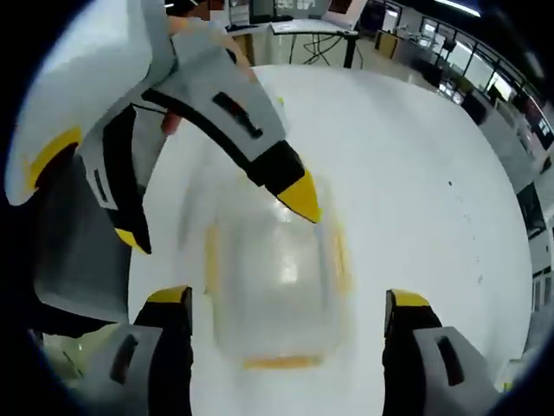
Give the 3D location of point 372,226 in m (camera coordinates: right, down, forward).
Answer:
(0.120, 0.022, 0.228)

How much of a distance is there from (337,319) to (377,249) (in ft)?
0.339

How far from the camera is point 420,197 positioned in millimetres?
249

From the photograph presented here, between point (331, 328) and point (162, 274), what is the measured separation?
0.227m

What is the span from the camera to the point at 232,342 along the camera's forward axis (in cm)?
16.7

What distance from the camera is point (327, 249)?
217 millimetres

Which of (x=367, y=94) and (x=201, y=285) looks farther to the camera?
(x=367, y=94)

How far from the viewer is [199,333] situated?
17.0 centimetres

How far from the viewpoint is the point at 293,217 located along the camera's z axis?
0.236 metres

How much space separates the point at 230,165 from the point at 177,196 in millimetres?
99

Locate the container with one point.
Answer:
(273,286)

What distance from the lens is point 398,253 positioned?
0.211 m

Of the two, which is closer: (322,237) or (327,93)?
(322,237)

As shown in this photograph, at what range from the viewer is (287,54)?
5.766ft

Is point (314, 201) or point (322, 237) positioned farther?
point (322, 237)

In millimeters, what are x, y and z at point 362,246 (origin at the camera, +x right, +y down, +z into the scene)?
(100, 46, 217)

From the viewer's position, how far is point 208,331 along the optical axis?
0.172 metres

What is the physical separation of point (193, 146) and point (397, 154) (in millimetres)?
384
